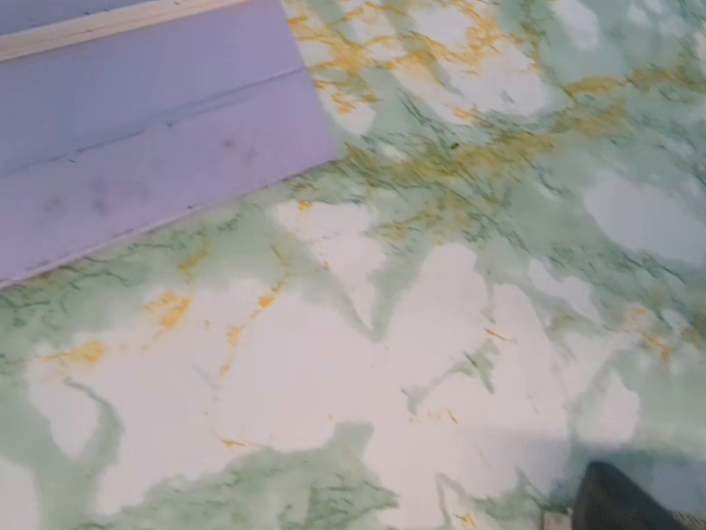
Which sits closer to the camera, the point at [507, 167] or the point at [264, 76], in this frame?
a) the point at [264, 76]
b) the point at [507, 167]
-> a
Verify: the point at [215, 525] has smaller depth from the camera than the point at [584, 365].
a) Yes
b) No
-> a
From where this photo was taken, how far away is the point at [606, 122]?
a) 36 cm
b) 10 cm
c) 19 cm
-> a
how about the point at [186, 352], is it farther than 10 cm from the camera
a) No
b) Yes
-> b
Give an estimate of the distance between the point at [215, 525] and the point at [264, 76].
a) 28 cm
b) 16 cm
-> b
